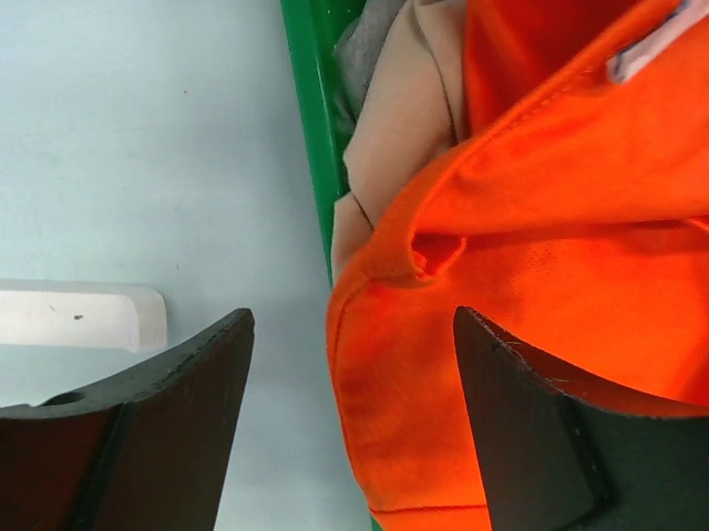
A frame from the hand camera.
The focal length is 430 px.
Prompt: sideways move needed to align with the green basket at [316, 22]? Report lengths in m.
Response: left 0.014 metres

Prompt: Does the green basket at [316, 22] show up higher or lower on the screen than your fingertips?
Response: higher

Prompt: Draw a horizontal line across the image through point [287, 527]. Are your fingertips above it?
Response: yes

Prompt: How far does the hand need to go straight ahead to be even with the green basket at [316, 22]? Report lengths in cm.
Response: 9.2 centimetres

